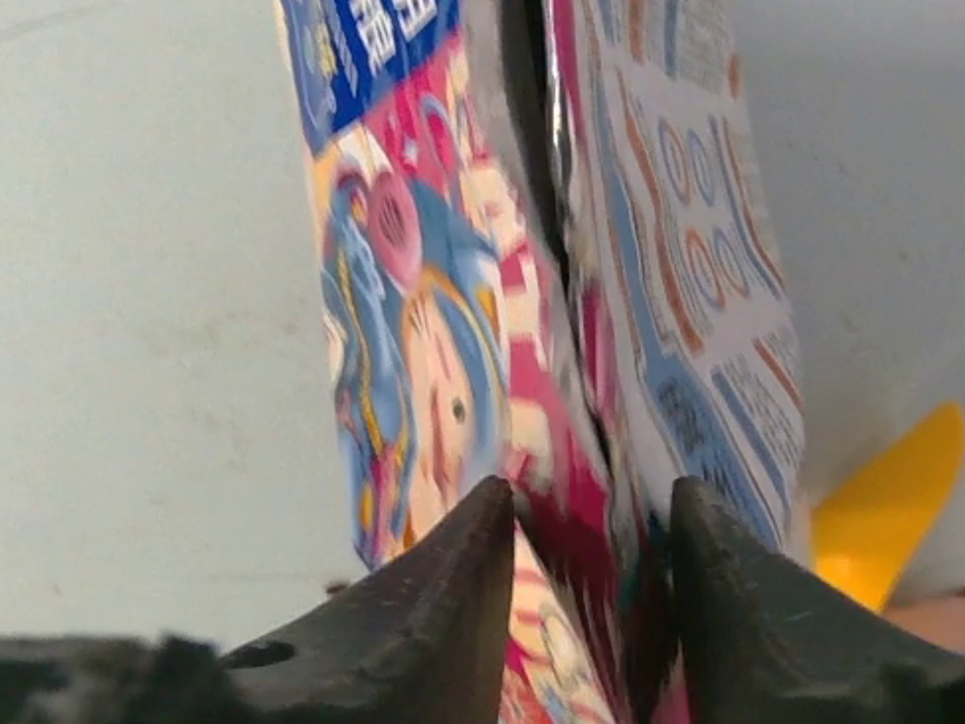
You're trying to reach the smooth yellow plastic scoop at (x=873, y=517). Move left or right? Right, as far as I can tell.
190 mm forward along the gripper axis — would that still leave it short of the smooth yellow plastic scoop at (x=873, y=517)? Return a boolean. False
